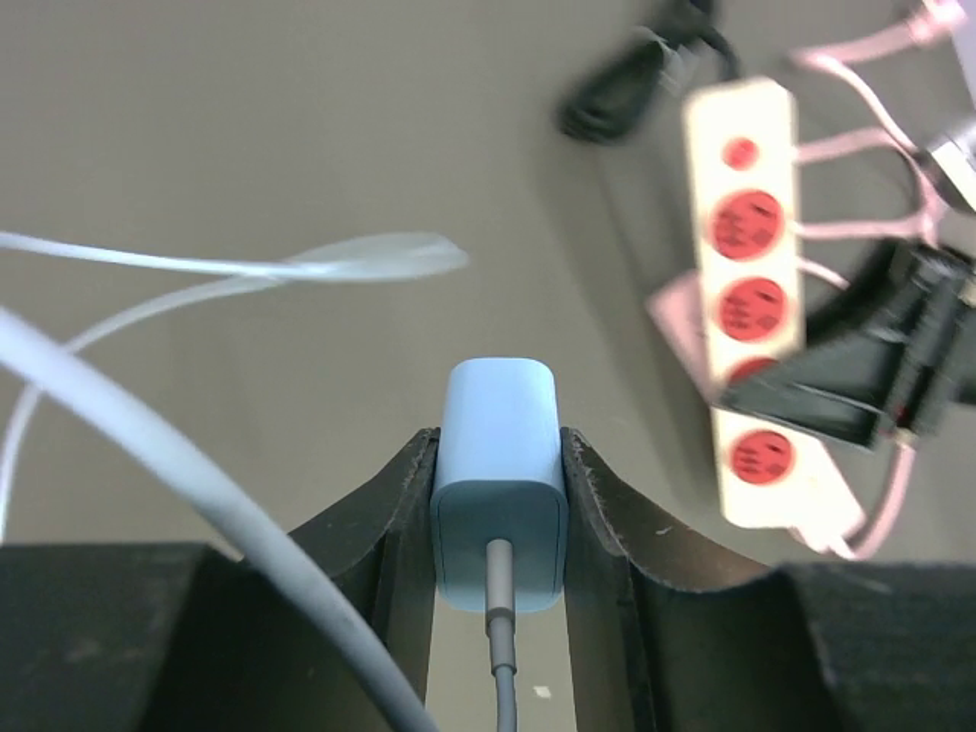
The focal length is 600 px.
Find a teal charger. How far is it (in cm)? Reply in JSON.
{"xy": [499, 488], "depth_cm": 11.6}
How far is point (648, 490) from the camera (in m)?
0.388
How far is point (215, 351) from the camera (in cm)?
31.7
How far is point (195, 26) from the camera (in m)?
0.335
